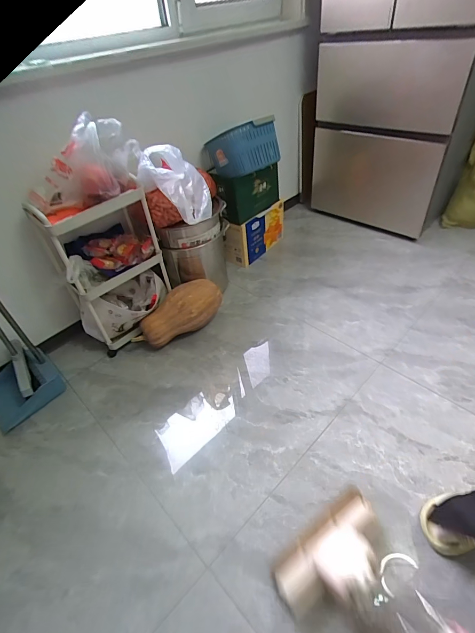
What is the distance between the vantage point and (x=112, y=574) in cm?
78.4

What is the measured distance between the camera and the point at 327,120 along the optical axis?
1546 mm

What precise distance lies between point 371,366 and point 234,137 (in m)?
0.944

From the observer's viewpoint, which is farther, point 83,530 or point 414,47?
point 414,47

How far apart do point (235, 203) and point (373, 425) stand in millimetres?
963

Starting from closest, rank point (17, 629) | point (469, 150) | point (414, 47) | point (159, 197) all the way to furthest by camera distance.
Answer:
1. point (17, 629)
2. point (159, 197)
3. point (414, 47)
4. point (469, 150)

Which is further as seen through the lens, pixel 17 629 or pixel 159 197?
pixel 159 197

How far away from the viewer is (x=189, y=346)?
1.263 m

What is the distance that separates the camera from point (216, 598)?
0.728 m

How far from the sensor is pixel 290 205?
1893 millimetres

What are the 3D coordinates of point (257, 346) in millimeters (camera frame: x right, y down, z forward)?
(74, 109, 1234)

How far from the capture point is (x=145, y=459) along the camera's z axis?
0.979 meters

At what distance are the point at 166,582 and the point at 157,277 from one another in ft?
2.985

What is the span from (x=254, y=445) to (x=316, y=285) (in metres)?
0.759

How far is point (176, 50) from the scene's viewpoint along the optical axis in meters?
1.042

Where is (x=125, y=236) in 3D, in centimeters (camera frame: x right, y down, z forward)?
(-39.9, -28.5, 119.4)

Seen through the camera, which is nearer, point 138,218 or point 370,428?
point 370,428

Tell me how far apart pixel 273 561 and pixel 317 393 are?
47.2 cm

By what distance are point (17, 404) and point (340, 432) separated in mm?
1001

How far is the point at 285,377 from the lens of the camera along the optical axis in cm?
112.6

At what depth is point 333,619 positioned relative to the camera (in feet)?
2.270

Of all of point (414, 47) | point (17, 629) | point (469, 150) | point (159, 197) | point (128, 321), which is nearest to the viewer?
point (17, 629)

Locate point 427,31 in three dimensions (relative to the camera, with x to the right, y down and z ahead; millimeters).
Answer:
(699, -1052, 1234)
